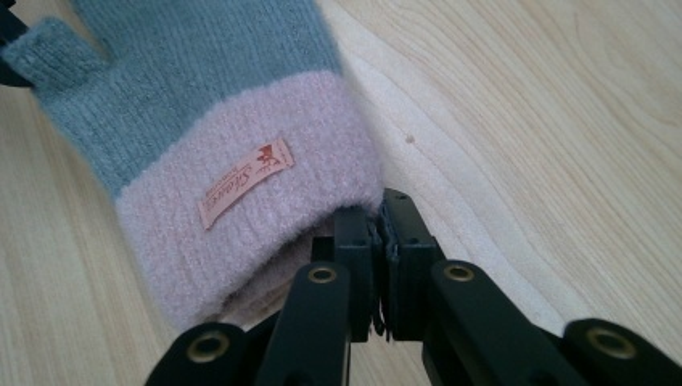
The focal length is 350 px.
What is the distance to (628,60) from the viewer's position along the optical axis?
0.598ft

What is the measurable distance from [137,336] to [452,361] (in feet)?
0.415

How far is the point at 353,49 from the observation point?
0.179m

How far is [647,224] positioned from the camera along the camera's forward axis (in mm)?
156

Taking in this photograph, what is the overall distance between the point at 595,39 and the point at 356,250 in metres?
0.199

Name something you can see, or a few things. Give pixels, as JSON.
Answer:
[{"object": "pink cuff", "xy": [242, 209]}, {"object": "orange label", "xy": [245, 184]}]

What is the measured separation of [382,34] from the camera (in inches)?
7.18

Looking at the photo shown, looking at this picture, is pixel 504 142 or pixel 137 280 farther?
pixel 504 142

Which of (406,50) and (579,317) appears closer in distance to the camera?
(579,317)

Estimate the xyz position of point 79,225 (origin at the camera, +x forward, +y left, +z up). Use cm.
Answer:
(14.8, 11.1, -1.4)

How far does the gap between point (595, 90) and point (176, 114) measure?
0.640 feet

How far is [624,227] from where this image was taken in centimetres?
15.5

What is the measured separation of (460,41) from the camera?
0.600ft

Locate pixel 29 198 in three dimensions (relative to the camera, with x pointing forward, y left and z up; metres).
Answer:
(0.151, 0.135, -0.003)

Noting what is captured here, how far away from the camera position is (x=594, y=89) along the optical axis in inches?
6.94

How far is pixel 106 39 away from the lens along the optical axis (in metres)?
0.127

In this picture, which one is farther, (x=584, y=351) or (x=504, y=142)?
(x=504, y=142)

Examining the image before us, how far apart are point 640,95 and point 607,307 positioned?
11.0cm
